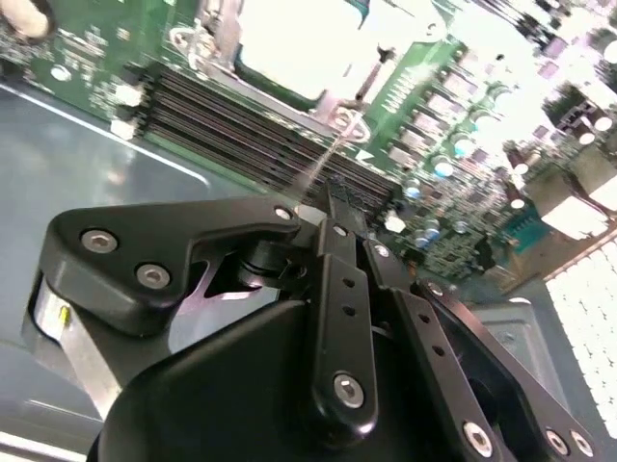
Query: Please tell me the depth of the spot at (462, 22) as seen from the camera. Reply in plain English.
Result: About 153 mm.
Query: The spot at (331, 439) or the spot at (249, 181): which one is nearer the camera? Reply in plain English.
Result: It's the spot at (331, 439).
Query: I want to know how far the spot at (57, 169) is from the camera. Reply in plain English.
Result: The spot at (57, 169) sits about 191 mm away.
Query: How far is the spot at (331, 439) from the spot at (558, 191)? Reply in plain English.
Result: Around 173 mm, point to point.
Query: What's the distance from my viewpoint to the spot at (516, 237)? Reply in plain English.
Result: I'd estimate 217 mm.
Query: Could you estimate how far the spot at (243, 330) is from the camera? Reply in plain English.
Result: Roughly 74 mm.
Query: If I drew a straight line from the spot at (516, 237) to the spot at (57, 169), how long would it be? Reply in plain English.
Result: approx 249 mm
